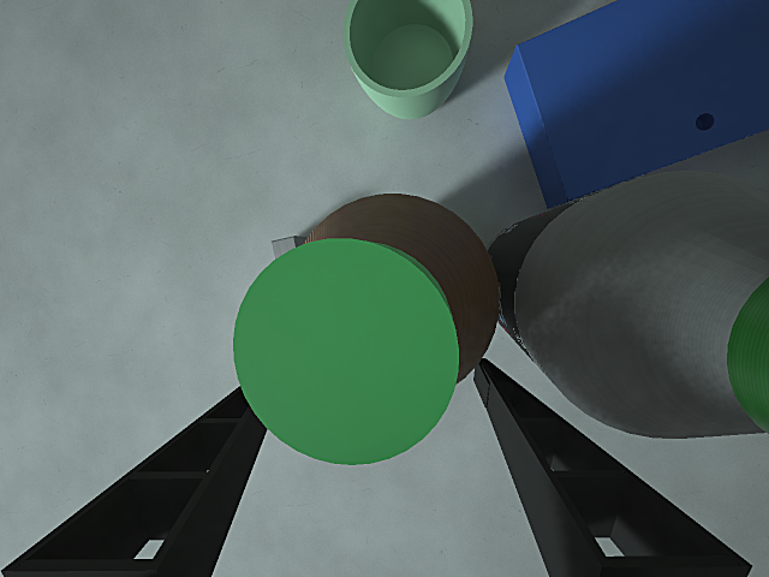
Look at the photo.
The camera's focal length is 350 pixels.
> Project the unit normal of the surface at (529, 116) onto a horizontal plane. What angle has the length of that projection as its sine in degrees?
90
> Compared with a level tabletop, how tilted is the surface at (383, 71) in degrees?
0
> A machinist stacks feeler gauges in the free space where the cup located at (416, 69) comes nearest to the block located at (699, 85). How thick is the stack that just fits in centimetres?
2
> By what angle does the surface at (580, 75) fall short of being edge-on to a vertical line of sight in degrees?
90
